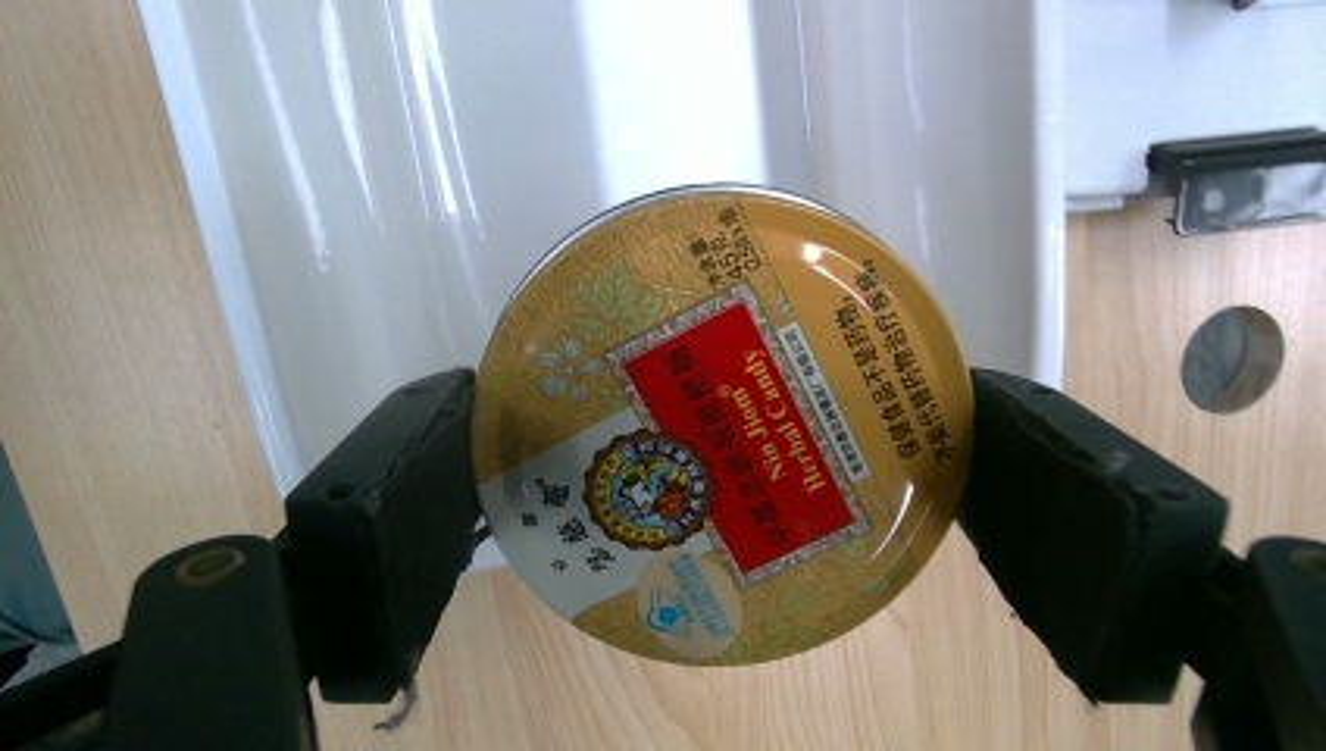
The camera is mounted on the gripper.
Q: width of the candy tin located at (723, 398)? Give it in cm.
A: The width across the candy tin located at (723, 398) works out to 6.5 cm.
